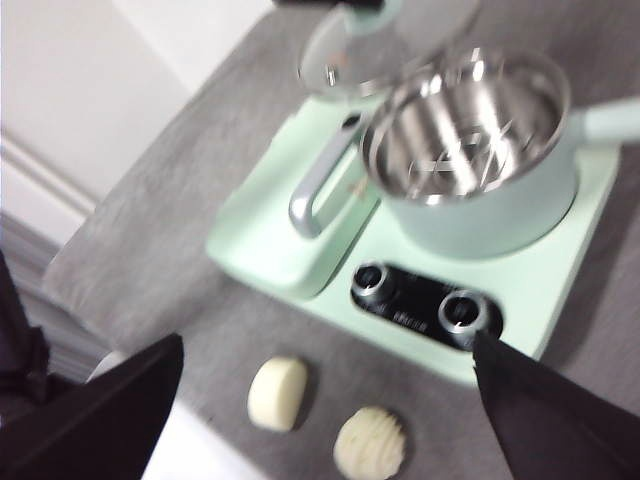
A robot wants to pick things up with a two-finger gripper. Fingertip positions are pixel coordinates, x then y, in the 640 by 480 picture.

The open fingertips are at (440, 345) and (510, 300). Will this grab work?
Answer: Yes

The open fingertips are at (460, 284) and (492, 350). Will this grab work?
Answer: No

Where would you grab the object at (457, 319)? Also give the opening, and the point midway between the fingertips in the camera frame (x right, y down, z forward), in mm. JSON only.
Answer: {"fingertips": [[431, 330], [510, 304]], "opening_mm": 60, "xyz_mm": [105, 59, 333]}

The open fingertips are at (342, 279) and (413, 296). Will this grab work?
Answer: Yes

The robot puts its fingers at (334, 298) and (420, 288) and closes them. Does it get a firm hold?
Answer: No

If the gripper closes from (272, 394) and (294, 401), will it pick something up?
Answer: No

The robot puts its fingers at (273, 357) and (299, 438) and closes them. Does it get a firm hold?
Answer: Yes

